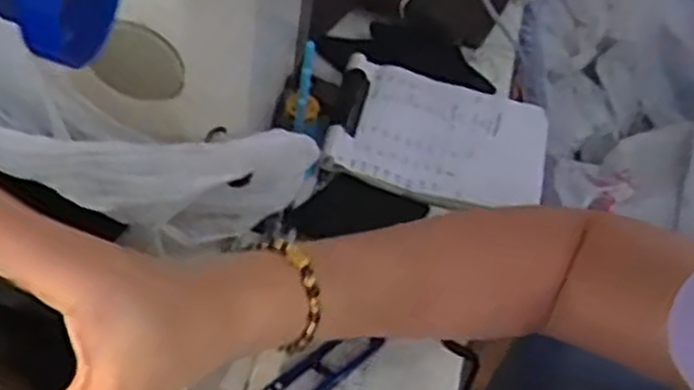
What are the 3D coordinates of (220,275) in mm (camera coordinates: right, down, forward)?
(-51, 32, 319)

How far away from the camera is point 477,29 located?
0.590 meters

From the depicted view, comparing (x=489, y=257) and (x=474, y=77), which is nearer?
(x=489, y=257)

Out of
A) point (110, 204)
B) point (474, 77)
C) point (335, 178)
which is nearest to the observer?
point (110, 204)

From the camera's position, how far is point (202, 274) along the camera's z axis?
0.311 m

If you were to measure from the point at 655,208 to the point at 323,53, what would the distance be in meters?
0.443

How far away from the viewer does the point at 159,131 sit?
0.420m

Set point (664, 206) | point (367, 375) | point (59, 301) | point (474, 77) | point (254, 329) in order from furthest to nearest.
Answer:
1. point (664, 206)
2. point (474, 77)
3. point (367, 375)
4. point (254, 329)
5. point (59, 301)

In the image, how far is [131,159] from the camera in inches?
14.67

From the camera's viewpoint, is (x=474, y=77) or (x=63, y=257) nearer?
(x=63, y=257)

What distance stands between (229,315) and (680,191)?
68.4 cm

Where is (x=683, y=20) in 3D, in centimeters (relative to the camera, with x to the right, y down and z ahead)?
(40.3, -20.8, 96.5)

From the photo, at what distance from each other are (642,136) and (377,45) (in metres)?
0.468

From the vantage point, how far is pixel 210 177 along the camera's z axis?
0.393 metres

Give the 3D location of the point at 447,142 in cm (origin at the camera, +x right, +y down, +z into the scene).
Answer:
(6.7, -3.4, 53.3)

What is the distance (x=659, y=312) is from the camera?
1.205ft

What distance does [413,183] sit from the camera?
524 mm

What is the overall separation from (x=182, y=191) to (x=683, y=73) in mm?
791

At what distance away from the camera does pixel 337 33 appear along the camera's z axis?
2.027ft

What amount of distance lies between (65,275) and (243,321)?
0.258 ft

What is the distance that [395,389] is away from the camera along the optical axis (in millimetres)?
438

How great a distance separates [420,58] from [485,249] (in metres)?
0.217

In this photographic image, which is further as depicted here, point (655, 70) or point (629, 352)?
point (655, 70)
